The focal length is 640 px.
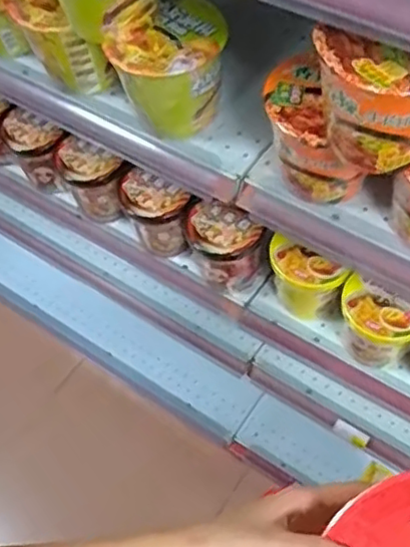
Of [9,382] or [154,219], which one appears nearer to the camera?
[154,219]

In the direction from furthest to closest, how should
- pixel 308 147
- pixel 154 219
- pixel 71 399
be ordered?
pixel 71 399 > pixel 154 219 > pixel 308 147

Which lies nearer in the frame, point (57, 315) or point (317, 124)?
point (317, 124)

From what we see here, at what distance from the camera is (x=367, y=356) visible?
0.850 meters

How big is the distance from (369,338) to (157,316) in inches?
21.50

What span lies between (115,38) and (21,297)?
3.132ft

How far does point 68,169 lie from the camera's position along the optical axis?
3.227 feet

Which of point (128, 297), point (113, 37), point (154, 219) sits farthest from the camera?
point (128, 297)

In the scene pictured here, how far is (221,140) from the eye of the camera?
74.9cm

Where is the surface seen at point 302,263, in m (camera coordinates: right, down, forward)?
(0.130, -0.013, 0.855)

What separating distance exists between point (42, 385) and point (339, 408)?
0.855 m

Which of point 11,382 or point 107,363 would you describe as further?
point 11,382

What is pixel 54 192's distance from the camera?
1077mm

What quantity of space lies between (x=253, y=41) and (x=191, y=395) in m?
0.750

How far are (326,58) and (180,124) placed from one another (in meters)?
0.272

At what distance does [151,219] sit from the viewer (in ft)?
3.022

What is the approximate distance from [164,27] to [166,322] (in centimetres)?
63.3

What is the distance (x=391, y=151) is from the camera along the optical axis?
551 millimetres

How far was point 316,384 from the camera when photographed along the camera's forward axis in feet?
3.503

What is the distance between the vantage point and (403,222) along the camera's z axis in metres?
0.643

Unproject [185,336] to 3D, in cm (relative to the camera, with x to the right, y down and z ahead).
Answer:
(-3.6, 11.9, 120.7)

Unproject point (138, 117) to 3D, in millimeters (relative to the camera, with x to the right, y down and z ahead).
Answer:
(-77, -181, 771)

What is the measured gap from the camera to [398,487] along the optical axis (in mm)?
387
